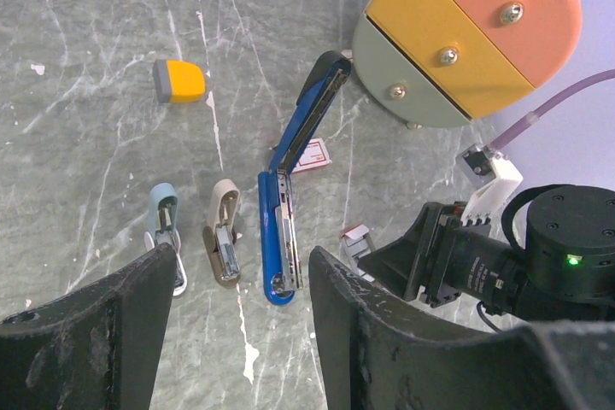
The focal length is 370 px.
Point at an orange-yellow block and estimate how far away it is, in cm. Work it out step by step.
Pixel: (180, 84)
Edges: (154, 81), (205, 81)
Span in pixels = 205 - 154 = 51 px
True span ≈ 5.6 cm
Depth = focal length × true span / span in pixels = 370 × 5.6 / 51 = 40.6 cm
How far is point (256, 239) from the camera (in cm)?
41.8
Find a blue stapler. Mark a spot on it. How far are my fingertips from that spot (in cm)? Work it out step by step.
Where the fingertips would meet: at (241, 250), depth ≈ 14.9 cm
Blue stapler: at (280, 273), depth ≈ 40.6 cm
Ahead = object depth - fingertip depth = 40.6 - 14.9 = 25.7 cm
Right of the fingertips ≈ 3.3 cm
Down from the fingertips ≈ 5.6 cm
Total distance = √(ahead² + right² + down²) = √(25.7² + 3.3² + 5.6²) = 26.5 cm
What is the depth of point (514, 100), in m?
0.473
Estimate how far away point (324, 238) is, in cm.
46.2
